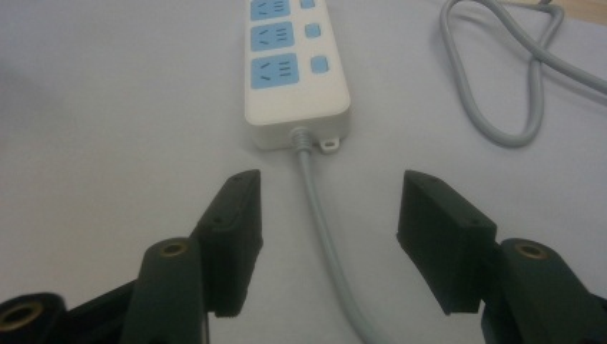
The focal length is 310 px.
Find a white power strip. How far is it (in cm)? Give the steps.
Position in the image: (295, 88)
Opposite edges: (245, 76), (344, 76)
Span in pixels = 344 - 245 = 99 px
True span: about 7.1 cm
Depth = focal length * true span / span in pixels = 310 * 7.1 / 99 = 22.2 cm
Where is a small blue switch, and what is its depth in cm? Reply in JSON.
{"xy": [319, 60], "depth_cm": 22.6}
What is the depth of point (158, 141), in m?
0.241
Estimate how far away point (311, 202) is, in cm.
19.0
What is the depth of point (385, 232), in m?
0.182
